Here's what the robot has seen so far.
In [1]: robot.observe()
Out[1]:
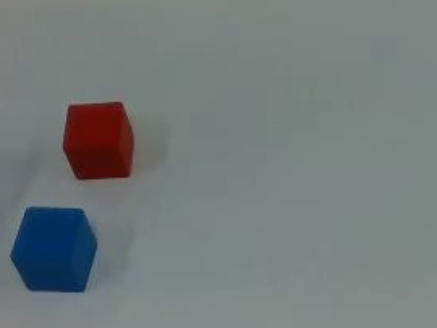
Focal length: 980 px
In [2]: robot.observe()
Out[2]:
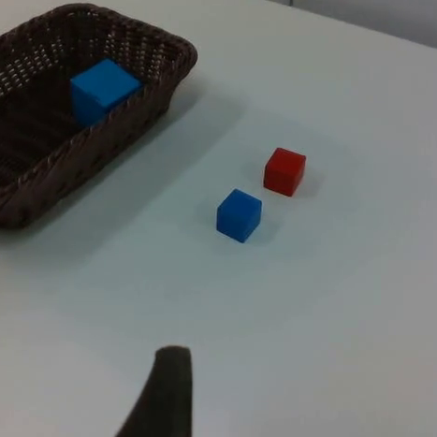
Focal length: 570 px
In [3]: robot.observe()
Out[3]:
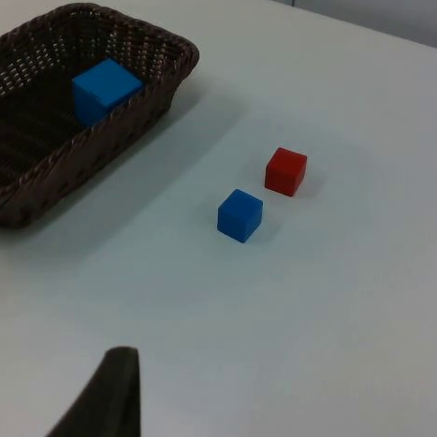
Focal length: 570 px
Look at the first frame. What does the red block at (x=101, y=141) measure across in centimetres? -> 3.9
